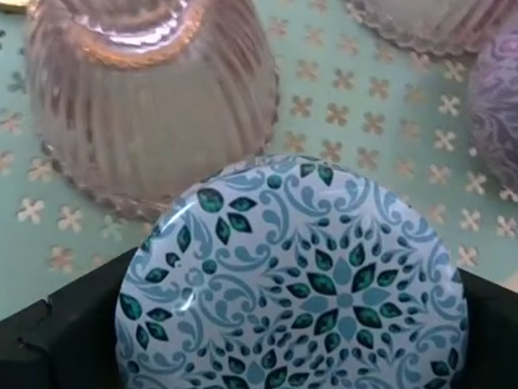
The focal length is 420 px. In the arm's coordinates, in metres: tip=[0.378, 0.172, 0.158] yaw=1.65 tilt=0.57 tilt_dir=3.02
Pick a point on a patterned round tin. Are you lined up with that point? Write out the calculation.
Patterned round tin: at (292, 295)
Spot straight below the gripper: (276, 265)
Error right in the picture ≈ -0.006 m, ignoring height (the point only appears right of the landing spot because of the viewpoint)
Error up in the picture ≈ -0.007 m
Picture right, in the arm's axes = (cos(yaw), sin(yaw)) = (cos(1.65), sin(1.65)) = (-0.079, 0.997)
Picture up, in the arm's axes = (-sin(yaw), cos(yaw)) = (-0.997, -0.079)
Move = error right × picture right + error up × picture up = -0.006 × (-0.079, 0.997) + (-0.007) × (-0.997, -0.079) = (0.007, -0.005) m
Target = tip + move = (0.378, 0.172) + (0.007, -0.005) = (0.385, 0.167) m
Length of the move = √(0.007² + (-0.005)²) = 0.009 m
Lined up (within 0.02 m)? 0.009 < 0.02, so yes
